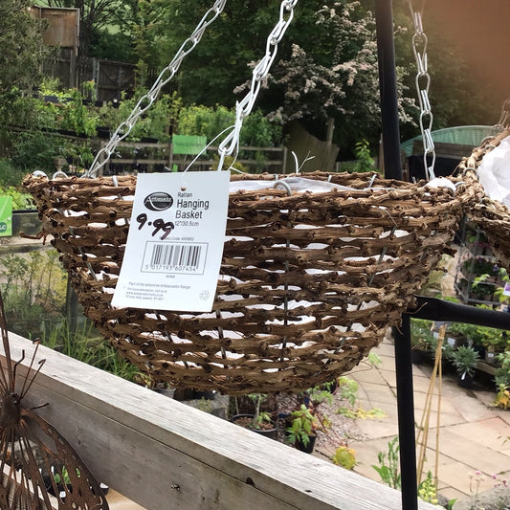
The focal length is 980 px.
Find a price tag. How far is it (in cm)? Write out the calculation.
Pixel: (174, 242)
Edges: (154, 308), (195, 172)
Span in pixels = sqrt((195 - 154)^2 + (308 - 172)^2) = 142 px
Actual span: about 10.0 cm
Depth = focal length * actual span / span in pixels = 980 * 10.0 / 142 = 69.0 cm
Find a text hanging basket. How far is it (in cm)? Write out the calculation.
Pixel: (265, 276)
Edges: (74, 283), (437, 260)
Span in pixels = sqrt((437 - 74)^2 + (283 - 260)^2) = 364 px
Actual span: about 25.7 cm
Depth = focal length * actual span / span in pixels = 980 * 25.7 / 364 = 69.2 cm
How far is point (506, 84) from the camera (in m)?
0.619
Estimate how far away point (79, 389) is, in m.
0.846
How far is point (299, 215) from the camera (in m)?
0.676
